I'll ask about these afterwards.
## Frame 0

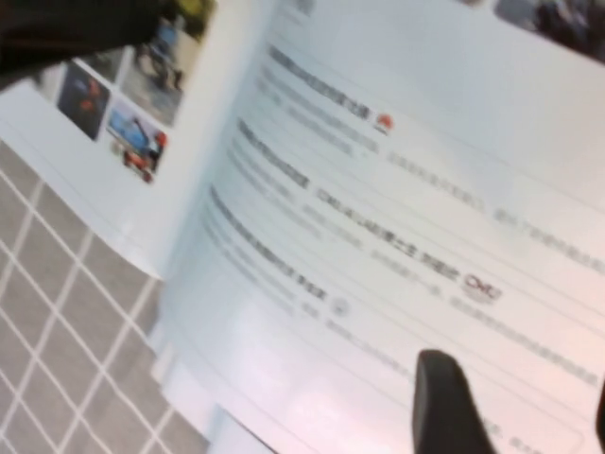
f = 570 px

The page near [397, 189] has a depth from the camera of 7 in.
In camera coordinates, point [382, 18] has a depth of 7 in.
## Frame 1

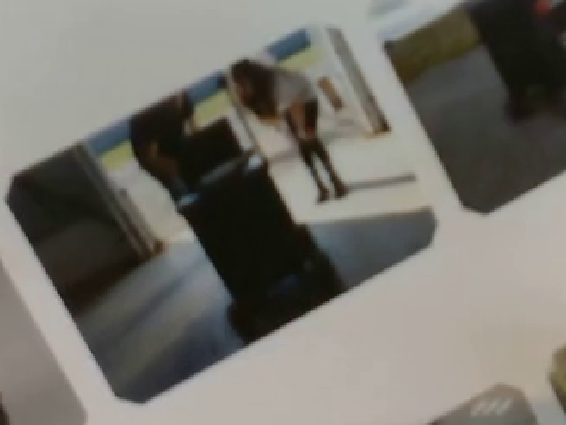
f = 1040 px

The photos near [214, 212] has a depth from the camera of 5 in.
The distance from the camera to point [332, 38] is 5 in.
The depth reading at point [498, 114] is 5 in.
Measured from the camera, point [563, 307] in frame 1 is 5 in away.
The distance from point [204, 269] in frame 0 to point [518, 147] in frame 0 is 5 in.
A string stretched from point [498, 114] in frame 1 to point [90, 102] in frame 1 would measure 2 in.
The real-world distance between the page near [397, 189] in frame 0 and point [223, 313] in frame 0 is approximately 4 in.
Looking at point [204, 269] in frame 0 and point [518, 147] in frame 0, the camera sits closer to point [518, 147] in frame 0.
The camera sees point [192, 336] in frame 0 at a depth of 10 in.
